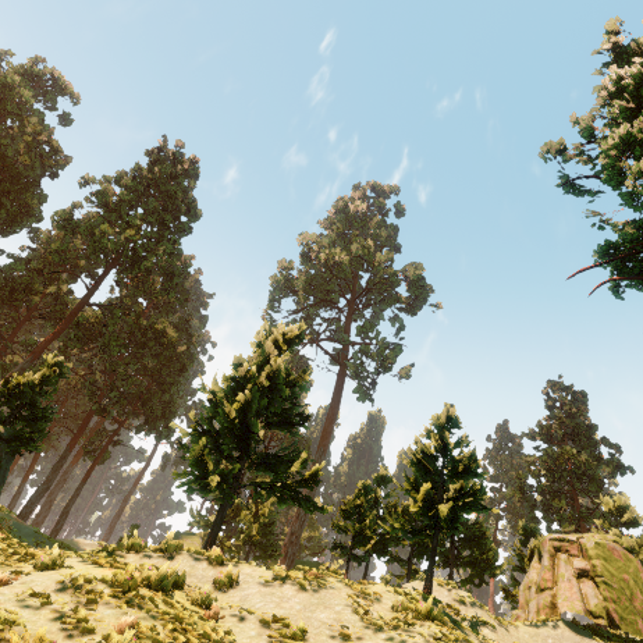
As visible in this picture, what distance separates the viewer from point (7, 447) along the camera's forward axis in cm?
1785

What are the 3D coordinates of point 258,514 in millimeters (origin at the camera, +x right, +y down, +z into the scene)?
(-5019, 15448, 37798)

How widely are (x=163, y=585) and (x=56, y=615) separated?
7.83 feet

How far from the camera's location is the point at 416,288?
55456 mm

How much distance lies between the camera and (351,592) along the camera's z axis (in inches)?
475

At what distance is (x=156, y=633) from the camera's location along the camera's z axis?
27.7 ft

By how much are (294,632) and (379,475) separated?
15990 mm

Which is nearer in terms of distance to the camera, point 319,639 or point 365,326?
point 319,639

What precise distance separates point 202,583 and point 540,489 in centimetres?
4172

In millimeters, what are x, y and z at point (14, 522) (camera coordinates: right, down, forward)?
(-18216, 11823, 28487)

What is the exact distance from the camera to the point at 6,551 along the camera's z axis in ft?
37.1

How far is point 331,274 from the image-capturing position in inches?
2327

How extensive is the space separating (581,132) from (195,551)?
19.7 meters

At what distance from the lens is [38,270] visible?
1574 inches

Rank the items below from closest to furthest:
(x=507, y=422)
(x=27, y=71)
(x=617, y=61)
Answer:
(x=617, y=61) → (x=27, y=71) → (x=507, y=422)

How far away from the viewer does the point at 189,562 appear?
12.5m

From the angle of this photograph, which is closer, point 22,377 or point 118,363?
point 22,377

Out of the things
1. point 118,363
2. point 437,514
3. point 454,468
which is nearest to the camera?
point 437,514

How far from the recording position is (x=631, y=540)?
30538 mm

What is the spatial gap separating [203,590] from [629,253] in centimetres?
1428

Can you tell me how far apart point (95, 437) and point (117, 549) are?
35611 mm

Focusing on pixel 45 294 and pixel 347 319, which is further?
pixel 347 319

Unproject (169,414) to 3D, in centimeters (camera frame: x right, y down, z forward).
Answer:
(-1509, 901, 4613)
